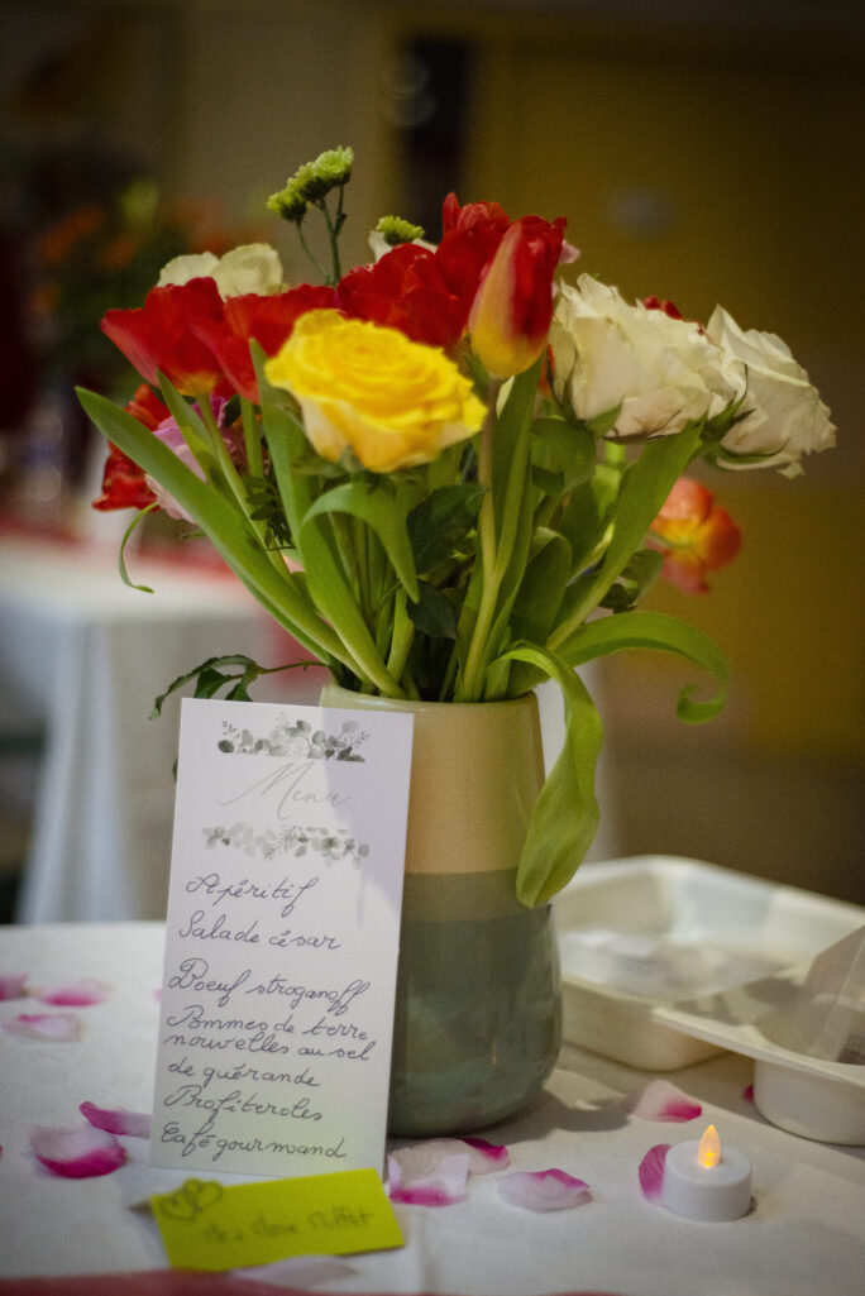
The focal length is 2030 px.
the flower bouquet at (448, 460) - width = 28 cm
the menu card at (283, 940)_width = 10 cm
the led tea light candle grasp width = 4 cm
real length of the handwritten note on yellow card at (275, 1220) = 9 cm
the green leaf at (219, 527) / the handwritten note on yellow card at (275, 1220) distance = 29 cm
